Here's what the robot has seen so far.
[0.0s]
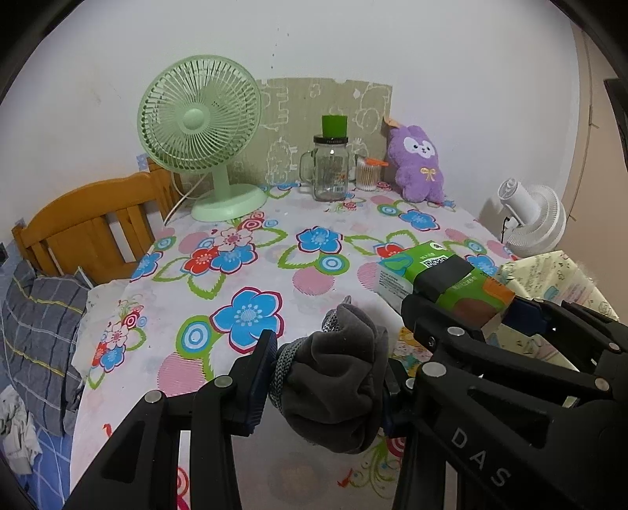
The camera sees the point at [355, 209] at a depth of 47.6 centimeters.
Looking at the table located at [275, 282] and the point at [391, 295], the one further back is the table located at [275, 282].
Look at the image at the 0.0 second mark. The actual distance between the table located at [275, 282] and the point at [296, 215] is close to 19.1 centimeters.
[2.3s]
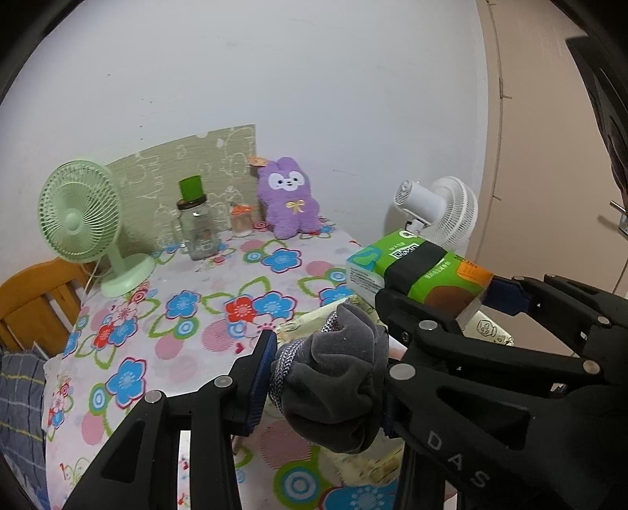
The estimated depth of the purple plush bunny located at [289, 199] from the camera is 55.0 centimeters.
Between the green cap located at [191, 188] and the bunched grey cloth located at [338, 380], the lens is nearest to the bunched grey cloth.
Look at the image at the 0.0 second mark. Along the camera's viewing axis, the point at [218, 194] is 46.5 centimeters out.
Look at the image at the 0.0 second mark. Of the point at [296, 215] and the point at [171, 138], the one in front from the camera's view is the point at [171, 138].
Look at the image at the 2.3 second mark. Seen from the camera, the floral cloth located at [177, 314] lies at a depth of 37.0 centimeters.
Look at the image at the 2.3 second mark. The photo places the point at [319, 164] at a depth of 65.8 centimeters.
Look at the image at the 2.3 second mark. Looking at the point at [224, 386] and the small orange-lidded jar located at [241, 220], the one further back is the small orange-lidded jar located at [241, 220].
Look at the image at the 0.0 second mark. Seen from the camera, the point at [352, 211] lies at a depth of 46.6 centimeters.
